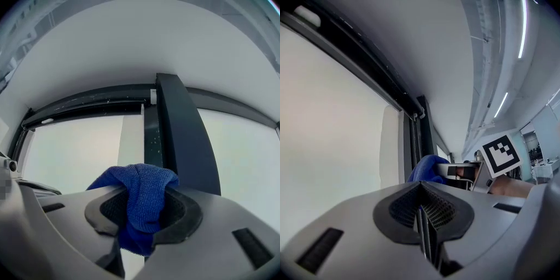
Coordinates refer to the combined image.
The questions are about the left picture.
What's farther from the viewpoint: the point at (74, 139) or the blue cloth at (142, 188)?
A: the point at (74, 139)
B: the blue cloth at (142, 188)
A
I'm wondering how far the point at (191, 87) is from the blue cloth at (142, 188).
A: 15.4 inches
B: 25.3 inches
A
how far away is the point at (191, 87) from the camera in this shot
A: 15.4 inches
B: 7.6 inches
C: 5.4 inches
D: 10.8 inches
D
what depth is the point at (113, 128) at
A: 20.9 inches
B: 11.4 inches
B
